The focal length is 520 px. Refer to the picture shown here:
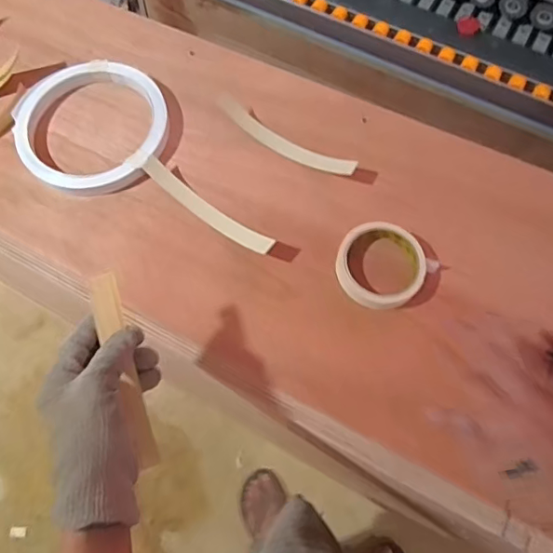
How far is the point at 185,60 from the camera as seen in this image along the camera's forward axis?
2.298 feet

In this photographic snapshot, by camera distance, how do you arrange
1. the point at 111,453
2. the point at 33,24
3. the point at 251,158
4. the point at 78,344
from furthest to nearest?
the point at 33,24 > the point at 251,158 > the point at 78,344 > the point at 111,453

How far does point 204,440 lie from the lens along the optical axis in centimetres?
142.5

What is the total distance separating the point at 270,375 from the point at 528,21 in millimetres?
870

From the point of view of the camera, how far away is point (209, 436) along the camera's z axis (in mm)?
1426

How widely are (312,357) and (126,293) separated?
21.7cm

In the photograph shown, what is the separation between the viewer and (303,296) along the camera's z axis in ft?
1.94

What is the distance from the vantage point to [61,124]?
2.170 feet

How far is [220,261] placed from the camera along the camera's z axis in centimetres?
60.0

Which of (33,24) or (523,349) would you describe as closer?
(523,349)

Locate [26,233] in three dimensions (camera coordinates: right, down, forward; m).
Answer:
(-0.309, -0.054, 0.615)

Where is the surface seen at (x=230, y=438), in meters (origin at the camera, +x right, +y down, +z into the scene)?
(-0.127, 0.412, 1.418)

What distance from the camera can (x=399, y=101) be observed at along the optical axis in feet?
4.06

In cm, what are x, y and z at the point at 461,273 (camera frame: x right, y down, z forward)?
(20.7, -0.8, 61.1)

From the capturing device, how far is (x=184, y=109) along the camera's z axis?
0.68m

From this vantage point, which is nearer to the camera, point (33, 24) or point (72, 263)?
point (72, 263)

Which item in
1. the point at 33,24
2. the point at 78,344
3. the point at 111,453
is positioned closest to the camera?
the point at 111,453

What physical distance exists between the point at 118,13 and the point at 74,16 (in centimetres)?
6.8

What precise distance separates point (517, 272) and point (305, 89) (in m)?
0.35

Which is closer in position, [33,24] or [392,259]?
[392,259]

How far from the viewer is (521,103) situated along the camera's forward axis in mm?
1032

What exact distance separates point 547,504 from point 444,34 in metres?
0.89

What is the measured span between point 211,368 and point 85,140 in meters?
0.34
